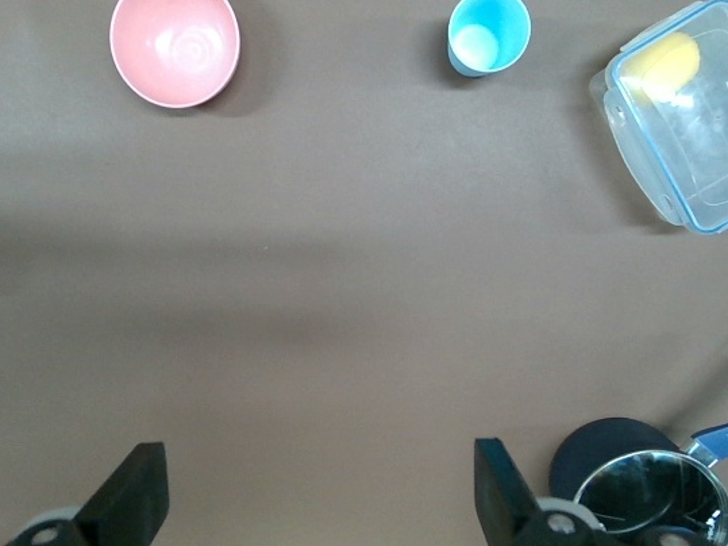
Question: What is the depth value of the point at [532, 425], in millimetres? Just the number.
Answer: 636

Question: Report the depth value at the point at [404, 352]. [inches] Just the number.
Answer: 24.6

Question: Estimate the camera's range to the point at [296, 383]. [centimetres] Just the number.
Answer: 63.6

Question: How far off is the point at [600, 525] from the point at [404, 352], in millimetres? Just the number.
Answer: 294

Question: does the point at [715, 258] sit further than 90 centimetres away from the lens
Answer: nope

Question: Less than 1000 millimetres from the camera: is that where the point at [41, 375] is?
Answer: yep

